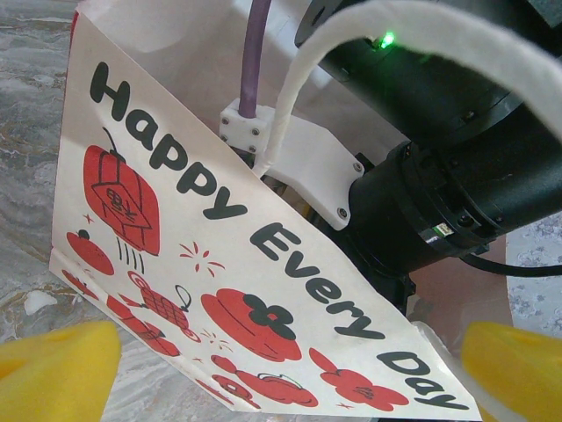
Operator: how to center the jaws on the paper bag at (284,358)? left or right, up or down, how much
Robot: left by 0.3cm, then down by 8.4cm
Operator: Say the depth of the paper bag.
Robot: around 19.1cm
